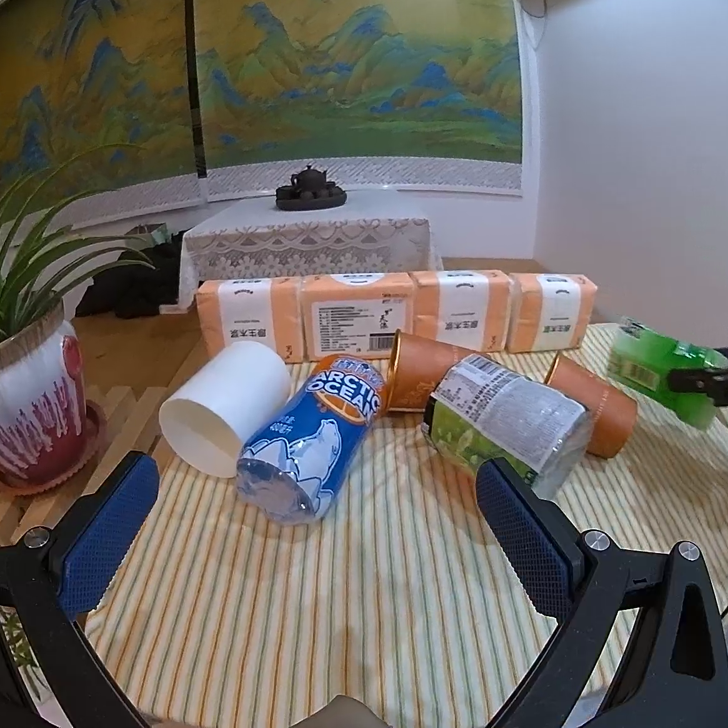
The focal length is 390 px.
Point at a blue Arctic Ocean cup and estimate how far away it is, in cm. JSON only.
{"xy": [310, 440], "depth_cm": 21.5}
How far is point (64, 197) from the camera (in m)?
1.600
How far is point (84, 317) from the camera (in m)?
1.400
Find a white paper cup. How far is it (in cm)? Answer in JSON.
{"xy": [223, 409], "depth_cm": 24.1}
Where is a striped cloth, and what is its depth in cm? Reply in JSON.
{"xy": [379, 591], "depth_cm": 18.4}
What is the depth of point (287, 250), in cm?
104.0
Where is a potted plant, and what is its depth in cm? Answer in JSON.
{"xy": [17, 409], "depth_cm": 22.0}
